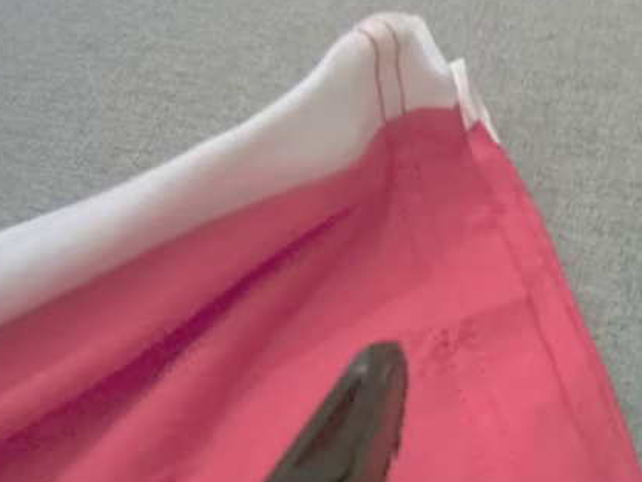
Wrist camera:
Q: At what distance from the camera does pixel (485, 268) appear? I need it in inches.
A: 5.6in
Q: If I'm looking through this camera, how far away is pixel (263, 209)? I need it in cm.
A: 14.6cm
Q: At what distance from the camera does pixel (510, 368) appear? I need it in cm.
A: 12.7cm
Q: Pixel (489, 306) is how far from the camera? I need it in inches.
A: 5.3in
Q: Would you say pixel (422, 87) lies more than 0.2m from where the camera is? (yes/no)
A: no
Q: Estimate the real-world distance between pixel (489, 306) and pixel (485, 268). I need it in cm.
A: 0.9cm
